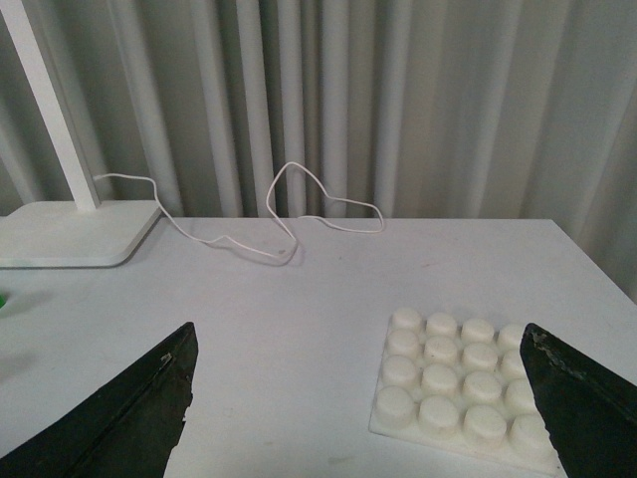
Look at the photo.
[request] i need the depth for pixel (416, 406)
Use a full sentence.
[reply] Relative to the camera, pixel (416, 406) sits at a depth of 0.316 metres.
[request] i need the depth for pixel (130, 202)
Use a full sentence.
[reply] Relative to the camera, pixel (130, 202) sits at a depth of 0.609 metres.
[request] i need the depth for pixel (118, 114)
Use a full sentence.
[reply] Relative to the camera, pixel (118, 114) sits at a depth of 0.589 metres.
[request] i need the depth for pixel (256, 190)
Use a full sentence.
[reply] Relative to the camera, pixel (256, 190) sits at a depth of 0.601 metres.
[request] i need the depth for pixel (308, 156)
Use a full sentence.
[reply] Relative to the camera, pixel (308, 156) sits at a depth of 0.580 metres.
